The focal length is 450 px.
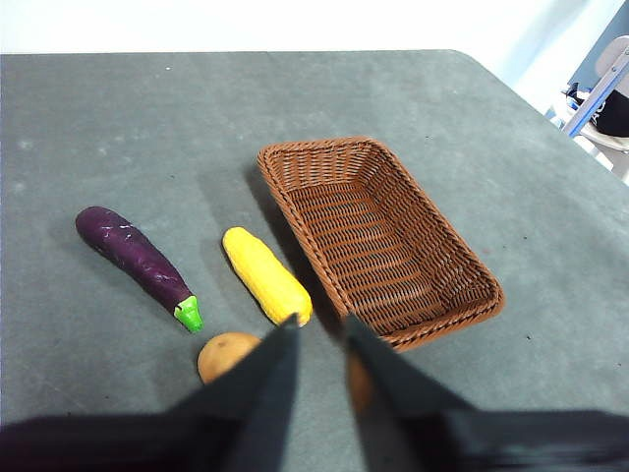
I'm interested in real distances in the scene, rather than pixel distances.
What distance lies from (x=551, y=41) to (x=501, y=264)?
3.352 ft

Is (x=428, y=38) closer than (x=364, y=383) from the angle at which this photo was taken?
No

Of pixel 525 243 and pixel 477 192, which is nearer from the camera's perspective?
pixel 525 243

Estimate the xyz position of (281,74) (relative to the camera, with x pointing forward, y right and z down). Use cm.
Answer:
(79.8, -7.2, -29.0)

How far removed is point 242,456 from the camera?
0.072 meters

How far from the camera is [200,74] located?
2.385 feet

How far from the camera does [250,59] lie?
2.636 ft

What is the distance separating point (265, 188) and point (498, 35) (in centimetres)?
90.6

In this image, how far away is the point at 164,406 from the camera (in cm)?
37.5

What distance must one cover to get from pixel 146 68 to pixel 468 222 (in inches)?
21.42

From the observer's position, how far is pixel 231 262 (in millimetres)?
493

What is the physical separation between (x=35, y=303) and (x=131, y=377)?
11.4 cm

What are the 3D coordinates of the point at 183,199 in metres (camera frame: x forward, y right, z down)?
(0.536, -0.167, -0.045)

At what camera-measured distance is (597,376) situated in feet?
1.724

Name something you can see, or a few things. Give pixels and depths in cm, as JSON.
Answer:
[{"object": "corn", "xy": [266, 276], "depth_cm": 44.6}, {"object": "potato", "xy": [227, 355], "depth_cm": 36.4}]

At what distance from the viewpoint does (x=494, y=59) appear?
1.231 m

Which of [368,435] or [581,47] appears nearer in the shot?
[368,435]

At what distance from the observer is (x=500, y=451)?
5.2 cm
